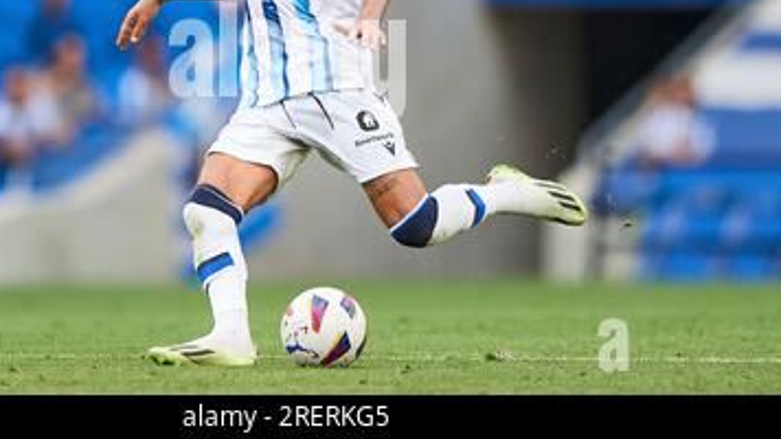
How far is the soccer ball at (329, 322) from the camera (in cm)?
1018.0
